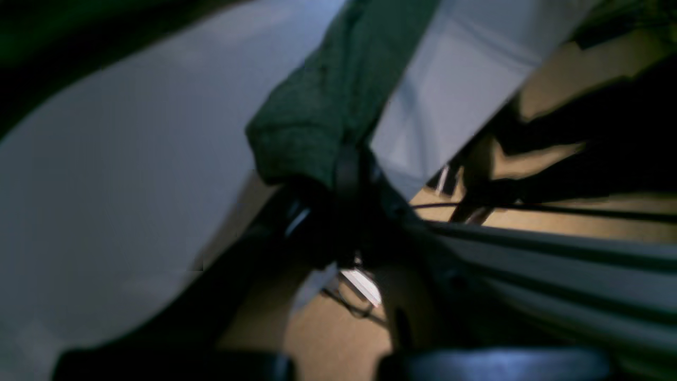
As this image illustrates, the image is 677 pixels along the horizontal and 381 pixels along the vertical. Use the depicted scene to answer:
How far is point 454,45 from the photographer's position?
212mm

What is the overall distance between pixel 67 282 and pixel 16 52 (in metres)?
0.109

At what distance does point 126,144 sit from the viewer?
0.480 ft

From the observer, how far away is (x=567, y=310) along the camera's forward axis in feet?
0.510

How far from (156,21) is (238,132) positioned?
6.9 centimetres

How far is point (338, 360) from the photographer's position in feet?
3.457

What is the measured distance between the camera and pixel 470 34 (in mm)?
217

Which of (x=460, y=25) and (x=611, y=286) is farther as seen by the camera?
(x=460, y=25)

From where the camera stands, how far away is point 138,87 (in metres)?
0.148

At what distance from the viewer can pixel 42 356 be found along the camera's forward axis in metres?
0.134

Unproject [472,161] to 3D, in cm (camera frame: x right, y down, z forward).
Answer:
(58.5, -14.8, 130.9)

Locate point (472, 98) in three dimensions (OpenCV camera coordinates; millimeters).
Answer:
(96, -72, 217)

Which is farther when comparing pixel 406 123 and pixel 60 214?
pixel 406 123

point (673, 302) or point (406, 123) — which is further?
point (406, 123)

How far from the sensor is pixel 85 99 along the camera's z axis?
141 millimetres

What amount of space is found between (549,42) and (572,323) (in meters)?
0.227

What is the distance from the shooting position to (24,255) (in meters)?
0.132

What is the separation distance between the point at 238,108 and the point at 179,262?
90 millimetres

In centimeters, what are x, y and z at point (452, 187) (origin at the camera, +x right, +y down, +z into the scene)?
(48.7, -2.7, 129.5)

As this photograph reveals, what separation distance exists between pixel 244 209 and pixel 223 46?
0.304ft

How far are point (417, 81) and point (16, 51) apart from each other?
0.214m
